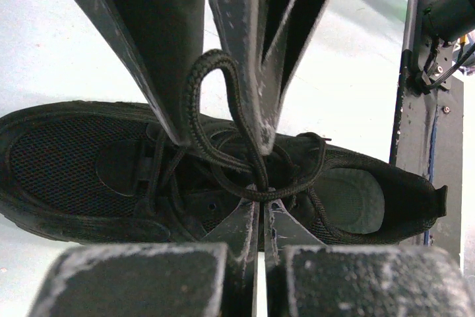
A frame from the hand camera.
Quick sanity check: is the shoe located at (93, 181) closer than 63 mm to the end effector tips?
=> no
